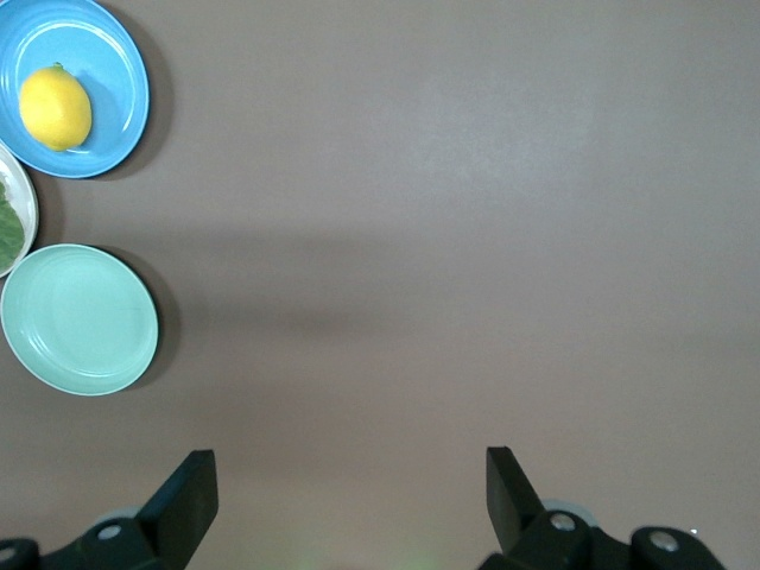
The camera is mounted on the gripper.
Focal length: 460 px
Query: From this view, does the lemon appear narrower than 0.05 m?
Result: no
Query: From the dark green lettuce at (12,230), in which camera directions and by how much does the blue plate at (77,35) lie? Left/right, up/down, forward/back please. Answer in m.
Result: right 0.110 m; up 0.216 m; back 0.044 m
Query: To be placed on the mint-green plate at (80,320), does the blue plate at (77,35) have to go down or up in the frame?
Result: down
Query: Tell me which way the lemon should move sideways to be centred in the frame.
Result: right
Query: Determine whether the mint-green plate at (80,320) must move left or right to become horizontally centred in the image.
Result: right
